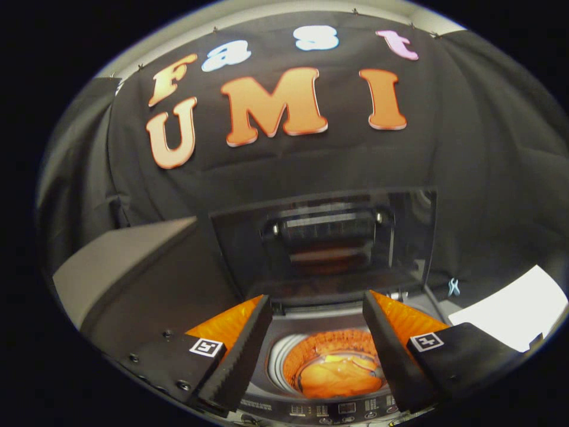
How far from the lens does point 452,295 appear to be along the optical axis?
2.704 ft

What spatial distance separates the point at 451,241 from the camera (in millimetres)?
708

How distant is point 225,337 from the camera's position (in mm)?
83

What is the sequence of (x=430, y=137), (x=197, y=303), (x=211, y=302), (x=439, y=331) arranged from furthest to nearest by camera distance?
1. (x=430, y=137)
2. (x=211, y=302)
3. (x=197, y=303)
4. (x=439, y=331)

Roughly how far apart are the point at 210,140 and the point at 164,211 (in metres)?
0.470

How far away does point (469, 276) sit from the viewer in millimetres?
759

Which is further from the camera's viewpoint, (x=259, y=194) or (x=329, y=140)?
(x=259, y=194)

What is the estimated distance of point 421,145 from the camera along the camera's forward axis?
581mm

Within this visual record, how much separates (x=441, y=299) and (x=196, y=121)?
6.193 feet

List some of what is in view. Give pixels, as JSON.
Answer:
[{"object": "lid", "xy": [324, 243]}, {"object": "washing machine", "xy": [322, 408]}, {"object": "white sheet", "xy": [515, 312]}, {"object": "grey slab", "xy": [120, 267]}, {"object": "clothes", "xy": [339, 375]}]

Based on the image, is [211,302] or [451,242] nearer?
[211,302]

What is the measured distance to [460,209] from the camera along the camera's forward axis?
25.29 inches

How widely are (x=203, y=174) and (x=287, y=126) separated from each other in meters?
0.398

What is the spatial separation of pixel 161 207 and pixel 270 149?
642 mm

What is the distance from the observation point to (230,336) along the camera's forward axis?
85mm

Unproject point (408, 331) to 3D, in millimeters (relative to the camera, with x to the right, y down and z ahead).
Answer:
(65, 76, 68)

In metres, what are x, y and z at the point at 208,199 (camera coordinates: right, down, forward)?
(-0.325, -0.068, 0.768)

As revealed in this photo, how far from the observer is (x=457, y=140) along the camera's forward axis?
1.740 ft
